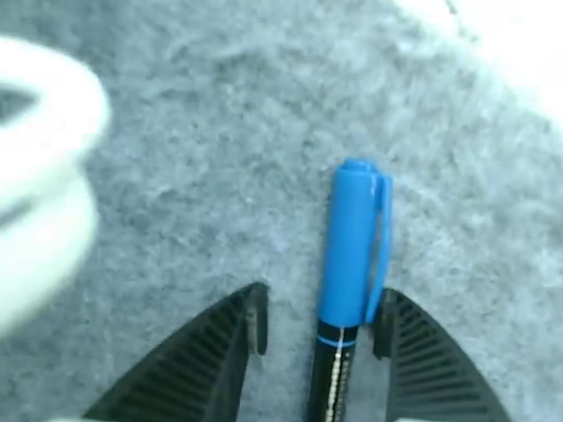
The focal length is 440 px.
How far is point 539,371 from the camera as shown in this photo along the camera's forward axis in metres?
0.12

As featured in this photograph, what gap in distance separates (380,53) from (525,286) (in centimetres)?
7.2

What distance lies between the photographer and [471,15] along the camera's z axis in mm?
102

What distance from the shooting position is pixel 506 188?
0.363 ft

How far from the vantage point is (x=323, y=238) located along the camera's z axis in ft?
0.38

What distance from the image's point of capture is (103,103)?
4.28 inches

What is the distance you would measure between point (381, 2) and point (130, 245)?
0.281 ft

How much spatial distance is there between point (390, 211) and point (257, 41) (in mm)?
52

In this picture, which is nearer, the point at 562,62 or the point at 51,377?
the point at 562,62

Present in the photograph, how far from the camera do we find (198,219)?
0.12 m

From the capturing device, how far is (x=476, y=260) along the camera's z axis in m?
0.12

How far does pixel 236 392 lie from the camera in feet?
0.33

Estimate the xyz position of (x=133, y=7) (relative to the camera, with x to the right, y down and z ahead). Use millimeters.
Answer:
(-34, -47, 104)

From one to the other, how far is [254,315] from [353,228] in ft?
0.10

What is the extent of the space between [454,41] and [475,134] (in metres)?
0.02

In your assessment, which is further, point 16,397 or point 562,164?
point 16,397

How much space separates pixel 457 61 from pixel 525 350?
80 millimetres

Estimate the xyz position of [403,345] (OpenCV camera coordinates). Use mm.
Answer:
(26, 29, 96)

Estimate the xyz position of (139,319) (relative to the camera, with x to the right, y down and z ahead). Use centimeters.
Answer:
(-3.8, 3.0, 12.3)

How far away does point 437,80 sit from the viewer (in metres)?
0.11
